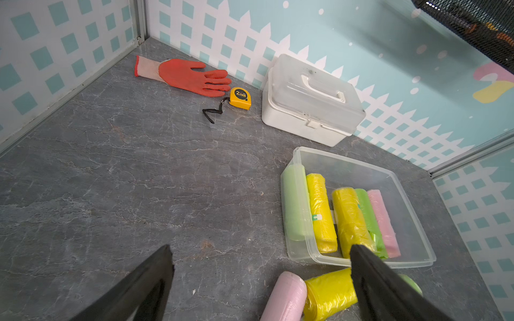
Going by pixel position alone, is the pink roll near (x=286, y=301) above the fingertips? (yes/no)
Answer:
no
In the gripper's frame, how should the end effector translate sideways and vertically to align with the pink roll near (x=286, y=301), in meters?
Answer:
right by 0.038 m, down by 0.199 m
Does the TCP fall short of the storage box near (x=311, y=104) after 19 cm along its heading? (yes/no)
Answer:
yes
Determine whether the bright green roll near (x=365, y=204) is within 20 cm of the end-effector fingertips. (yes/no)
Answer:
no
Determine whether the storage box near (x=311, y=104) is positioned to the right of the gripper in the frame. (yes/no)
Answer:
yes
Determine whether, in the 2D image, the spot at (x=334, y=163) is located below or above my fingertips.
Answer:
above
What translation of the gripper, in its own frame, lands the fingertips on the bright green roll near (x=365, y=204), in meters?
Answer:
right by 0.246 m, down by 0.196 m, forward by 0.263 m
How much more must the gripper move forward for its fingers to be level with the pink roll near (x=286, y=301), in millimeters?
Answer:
~77 mm
